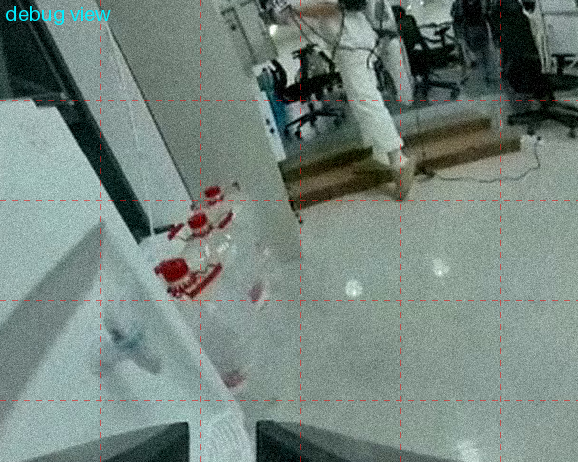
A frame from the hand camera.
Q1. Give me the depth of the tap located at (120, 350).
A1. 6.7 inches

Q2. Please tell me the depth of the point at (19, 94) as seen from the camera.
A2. 36.4 inches

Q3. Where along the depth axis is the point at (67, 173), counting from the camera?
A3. 6.9 inches

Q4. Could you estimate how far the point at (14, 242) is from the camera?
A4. 4.5 inches

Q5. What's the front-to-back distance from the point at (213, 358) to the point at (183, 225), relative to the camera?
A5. 13.4 inches

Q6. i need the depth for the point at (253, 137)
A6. 48.8 inches

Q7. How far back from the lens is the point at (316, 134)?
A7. 118.6 inches

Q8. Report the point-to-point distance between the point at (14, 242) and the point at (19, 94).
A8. 58.0 inches

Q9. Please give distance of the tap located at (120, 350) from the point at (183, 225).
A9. 32.7 inches

